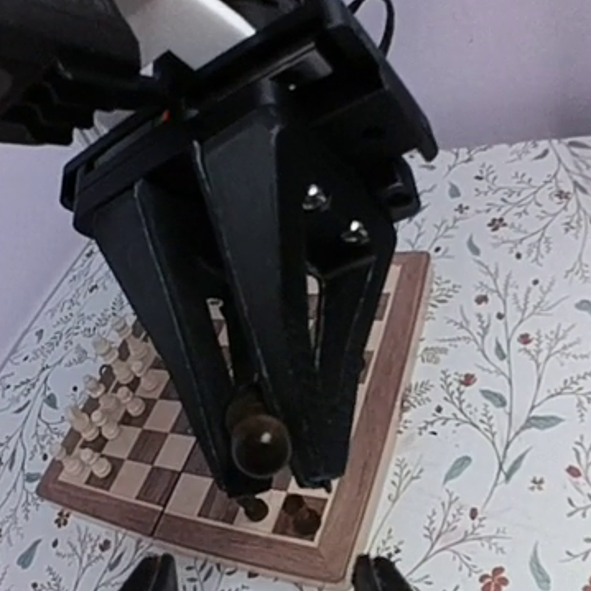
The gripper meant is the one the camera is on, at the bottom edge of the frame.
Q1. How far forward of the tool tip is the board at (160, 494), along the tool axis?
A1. 229 millimeters

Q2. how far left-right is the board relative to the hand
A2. 77 millimeters left

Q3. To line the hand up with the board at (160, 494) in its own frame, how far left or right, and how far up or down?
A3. 77 millimeters left, then 213 millimeters down

